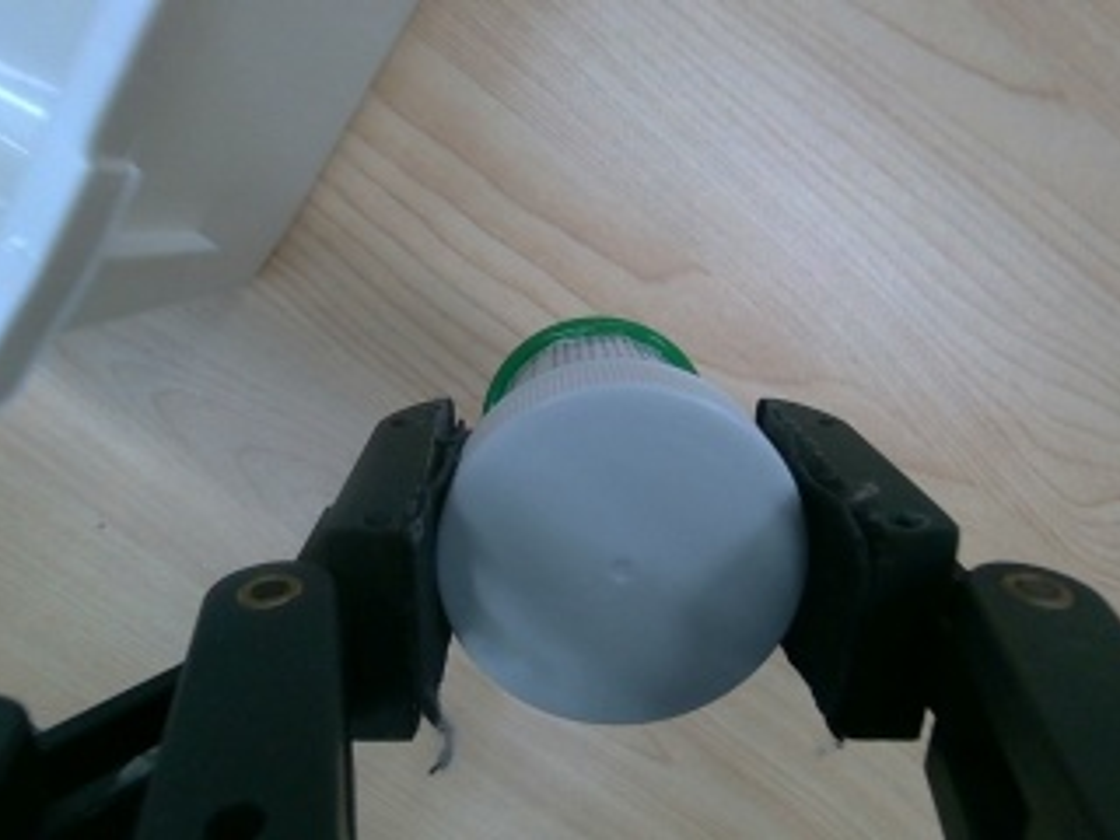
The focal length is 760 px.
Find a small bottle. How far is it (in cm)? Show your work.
Location: (621, 533)
Endpoints: (480, 665), (737, 408)
Span in the image = √((737 − 480)² + (665 − 408)²) = 363 px
Actual span ≈ 4.0 cm
Depth = focal length × actual span / span in the image = 760 × 4.0 / 363 = 8.4 cm
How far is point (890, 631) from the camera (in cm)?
7.4
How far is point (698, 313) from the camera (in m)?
0.221
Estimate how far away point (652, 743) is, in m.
0.256
